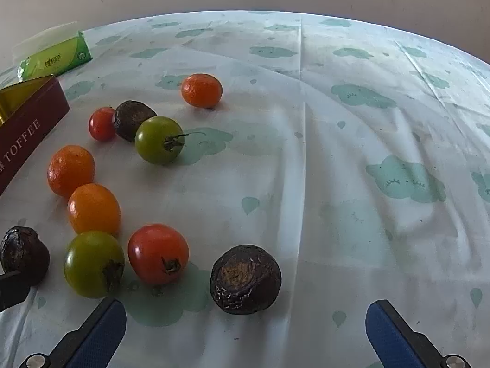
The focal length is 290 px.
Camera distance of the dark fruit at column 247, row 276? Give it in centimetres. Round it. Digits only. 13
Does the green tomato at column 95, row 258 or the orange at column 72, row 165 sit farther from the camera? orange
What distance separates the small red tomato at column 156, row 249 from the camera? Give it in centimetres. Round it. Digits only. 14
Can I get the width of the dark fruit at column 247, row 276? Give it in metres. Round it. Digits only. 0.03
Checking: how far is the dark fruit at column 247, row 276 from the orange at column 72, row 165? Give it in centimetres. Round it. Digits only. 15
